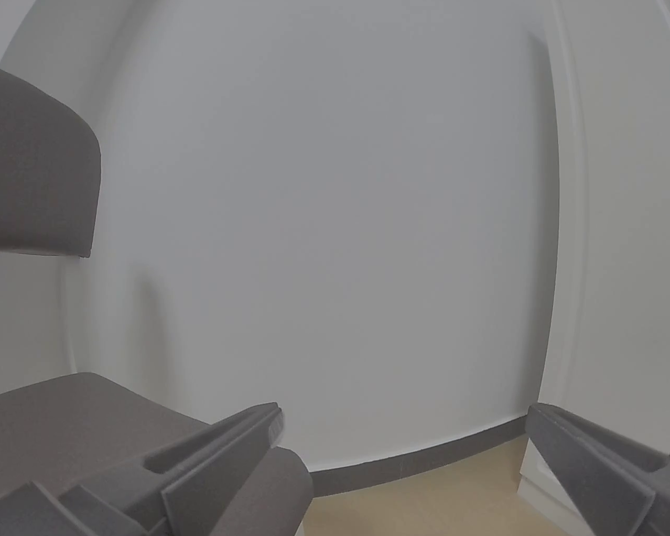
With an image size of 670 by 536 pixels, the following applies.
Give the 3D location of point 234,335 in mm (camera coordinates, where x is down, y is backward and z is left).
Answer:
(132, -542, 207)

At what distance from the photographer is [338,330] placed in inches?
23.03

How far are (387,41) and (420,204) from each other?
44.5 cm

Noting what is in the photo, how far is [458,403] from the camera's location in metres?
0.665

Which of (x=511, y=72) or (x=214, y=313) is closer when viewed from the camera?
(x=214, y=313)

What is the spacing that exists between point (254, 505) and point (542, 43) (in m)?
1.468

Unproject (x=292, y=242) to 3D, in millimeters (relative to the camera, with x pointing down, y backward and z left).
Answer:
(-52, -559, 87)

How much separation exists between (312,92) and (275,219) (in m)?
0.292

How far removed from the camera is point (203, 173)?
516 mm

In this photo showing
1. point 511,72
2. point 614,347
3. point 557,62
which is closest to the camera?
point 614,347

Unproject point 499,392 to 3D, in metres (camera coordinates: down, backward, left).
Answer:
(0.401, -0.697, -0.501)

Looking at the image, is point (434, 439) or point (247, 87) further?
point (434, 439)

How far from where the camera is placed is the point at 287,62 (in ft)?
1.741

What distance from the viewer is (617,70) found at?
279 millimetres

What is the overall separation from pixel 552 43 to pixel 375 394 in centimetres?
99.4

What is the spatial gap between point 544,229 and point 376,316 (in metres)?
0.638

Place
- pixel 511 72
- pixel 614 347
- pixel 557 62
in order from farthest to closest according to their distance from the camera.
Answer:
pixel 511 72 > pixel 557 62 > pixel 614 347

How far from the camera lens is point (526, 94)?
0.668m

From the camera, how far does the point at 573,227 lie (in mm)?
418

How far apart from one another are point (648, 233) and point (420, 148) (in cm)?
52.7

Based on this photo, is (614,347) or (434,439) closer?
(614,347)

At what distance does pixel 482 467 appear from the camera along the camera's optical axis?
623mm

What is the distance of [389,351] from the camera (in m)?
0.612
